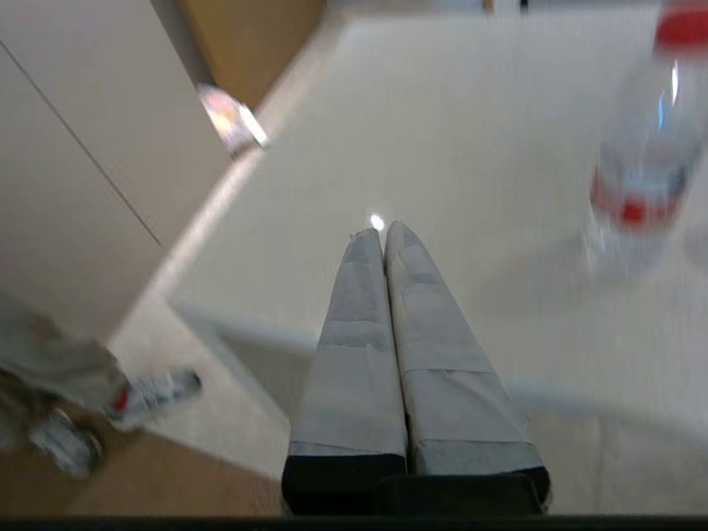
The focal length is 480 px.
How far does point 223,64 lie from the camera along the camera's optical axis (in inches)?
88.27

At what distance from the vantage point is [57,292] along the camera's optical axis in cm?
134.3

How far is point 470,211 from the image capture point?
1.599ft

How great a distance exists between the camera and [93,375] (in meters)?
1.259

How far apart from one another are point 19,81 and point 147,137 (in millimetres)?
466

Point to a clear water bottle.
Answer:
[650, 148]

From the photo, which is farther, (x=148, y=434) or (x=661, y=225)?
(x=148, y=434)

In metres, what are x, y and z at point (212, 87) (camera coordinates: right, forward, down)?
(-0.653, 2.206, -0.820)

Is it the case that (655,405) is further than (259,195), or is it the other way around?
(259,195)

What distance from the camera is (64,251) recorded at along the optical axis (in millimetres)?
1358

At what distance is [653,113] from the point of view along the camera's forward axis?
0.322m

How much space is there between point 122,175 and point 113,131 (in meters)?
0.142

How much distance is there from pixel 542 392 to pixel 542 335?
0.047 meters

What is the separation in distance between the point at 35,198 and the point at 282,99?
1.471 metres

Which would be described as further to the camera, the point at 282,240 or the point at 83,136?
the point at 83,136

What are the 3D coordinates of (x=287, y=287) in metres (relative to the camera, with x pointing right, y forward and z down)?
(-0.066, 0.478, 0.023)

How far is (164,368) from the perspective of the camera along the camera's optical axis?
5.031 ft

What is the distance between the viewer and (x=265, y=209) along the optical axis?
1.832 feet
